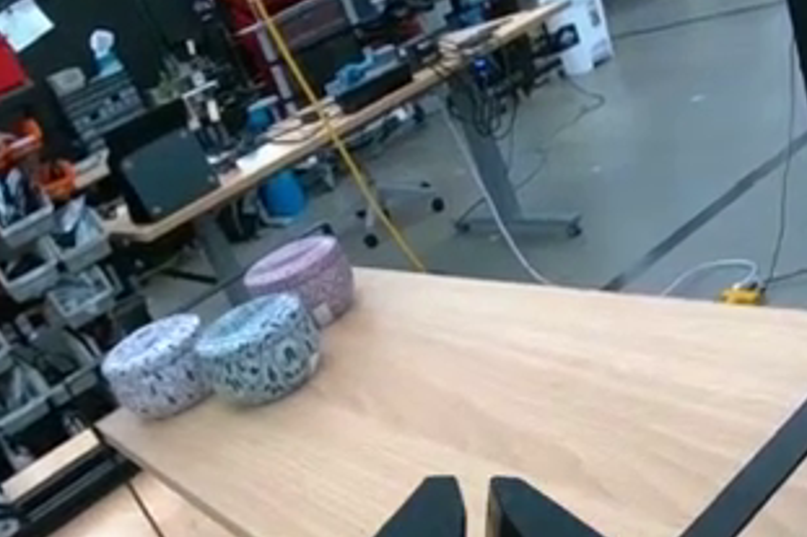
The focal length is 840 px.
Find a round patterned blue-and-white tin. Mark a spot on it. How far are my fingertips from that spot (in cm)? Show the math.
Where the fingertips would meet: at (467, 507), depth ≈ 10.9 cm
Round patterned blue-and-white tin: at (258, 346), depth ≈ 41.6 cm
Ahead = object depth - fingertip depth = 41.6 - 10.9 = 30.7 cm
Right of the fingertips ≈ -7.4 cm
Down from the fingertips ≈ -2.7 cm
Total distance = √(ahead² + right² + down²) = √(30.7² + (-7.4)² + (-2.7)²) = 31.7 cm
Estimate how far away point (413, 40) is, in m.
3.08
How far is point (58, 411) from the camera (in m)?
2.37
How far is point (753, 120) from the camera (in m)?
3.41
